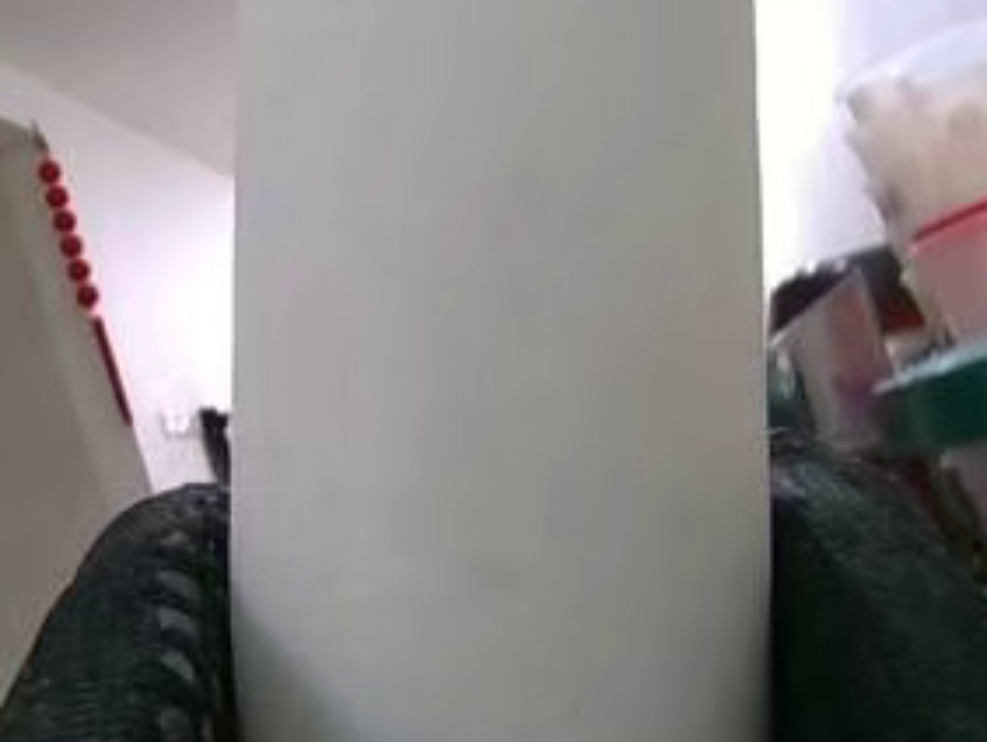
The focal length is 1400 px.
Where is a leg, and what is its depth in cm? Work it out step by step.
Location: (502, 488)
Opposite edges: (240, 487), (765, 478)
Apparent size = sqrt((765 - 240)^2 + (487 - 478)^2) = 525 px
Actual size ≈ 2.9 cm
Distance = focal length * actual size / apparent size = 1400 * 2.9 / 525 = 7.7 cm
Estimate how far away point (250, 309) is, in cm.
8.1
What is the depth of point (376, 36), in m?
0.074
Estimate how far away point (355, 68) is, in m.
0.074
